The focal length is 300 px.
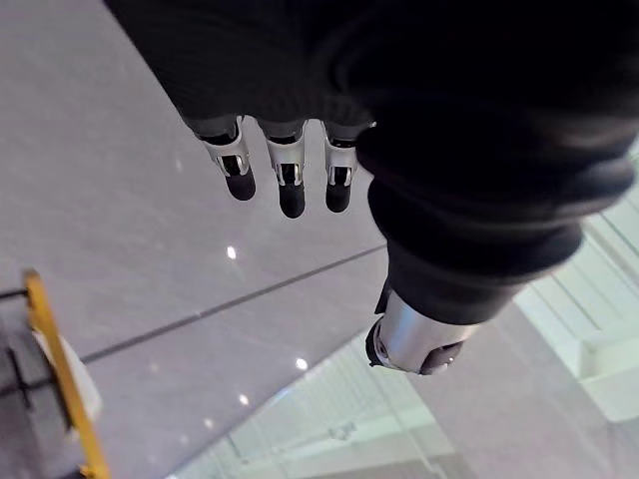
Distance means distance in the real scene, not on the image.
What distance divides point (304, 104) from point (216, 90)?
0.023 metres

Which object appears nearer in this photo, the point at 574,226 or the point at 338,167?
the point at 574,226

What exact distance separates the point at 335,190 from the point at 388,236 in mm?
124

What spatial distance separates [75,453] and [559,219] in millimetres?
522

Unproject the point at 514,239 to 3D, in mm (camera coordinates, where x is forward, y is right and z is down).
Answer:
(62, 38, -2)

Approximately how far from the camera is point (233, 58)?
6.1cm

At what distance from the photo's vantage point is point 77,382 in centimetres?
32.4

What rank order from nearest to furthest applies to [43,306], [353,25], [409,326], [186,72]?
[353,25] < [186,72] < [409,326] < [43,306]

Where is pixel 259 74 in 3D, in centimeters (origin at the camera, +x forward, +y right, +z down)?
(6.4, -1.5, -3.7)

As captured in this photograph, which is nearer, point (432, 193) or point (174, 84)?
point (432, 193)

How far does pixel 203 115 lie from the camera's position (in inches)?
3.65

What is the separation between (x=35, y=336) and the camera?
12.71 inches

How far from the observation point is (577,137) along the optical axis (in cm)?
4.7

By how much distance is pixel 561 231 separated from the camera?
2.39 inches

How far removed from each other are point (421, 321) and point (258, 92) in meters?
0.114

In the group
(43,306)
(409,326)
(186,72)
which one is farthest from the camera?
(43,306)

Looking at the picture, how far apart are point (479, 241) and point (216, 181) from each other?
0.784 metres

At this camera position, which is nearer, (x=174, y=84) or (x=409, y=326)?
(x=174, y=84)

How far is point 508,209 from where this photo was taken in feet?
0.175

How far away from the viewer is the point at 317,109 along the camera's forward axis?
7.2cm

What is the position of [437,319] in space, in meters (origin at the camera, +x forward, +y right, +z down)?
(0.092, 0.033, 0.021)

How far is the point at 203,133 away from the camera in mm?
119

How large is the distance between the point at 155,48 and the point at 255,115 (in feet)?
0.086
